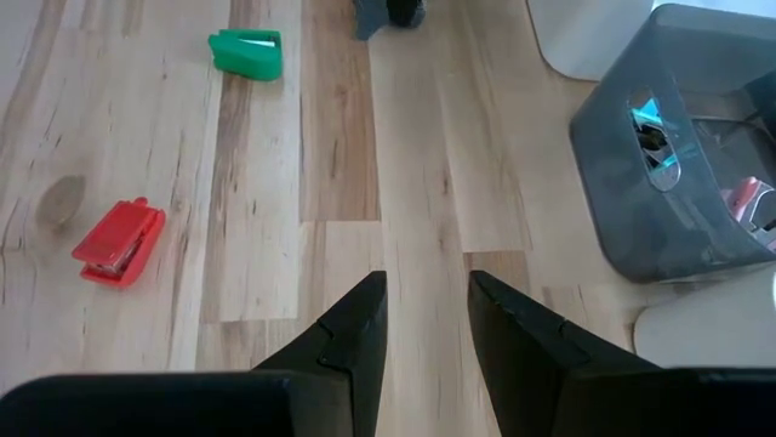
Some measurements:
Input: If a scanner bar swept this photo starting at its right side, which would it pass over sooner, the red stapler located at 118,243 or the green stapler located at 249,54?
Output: the green stapler
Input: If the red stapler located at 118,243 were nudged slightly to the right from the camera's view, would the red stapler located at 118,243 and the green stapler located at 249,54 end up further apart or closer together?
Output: closer together
